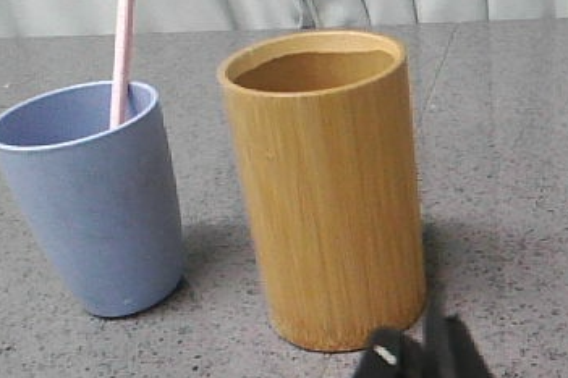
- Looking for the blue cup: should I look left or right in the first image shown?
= left
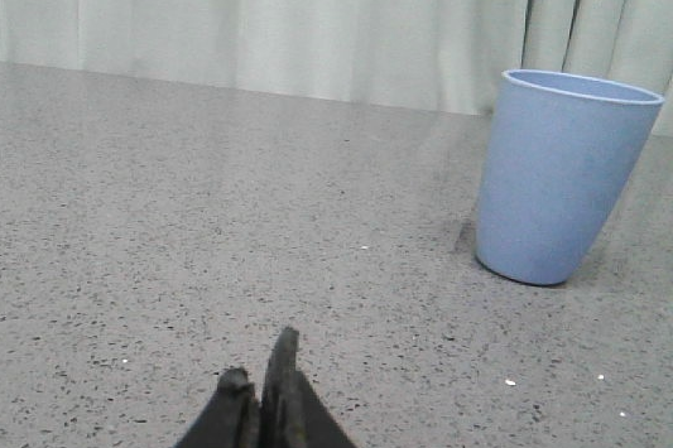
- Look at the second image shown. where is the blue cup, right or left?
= right
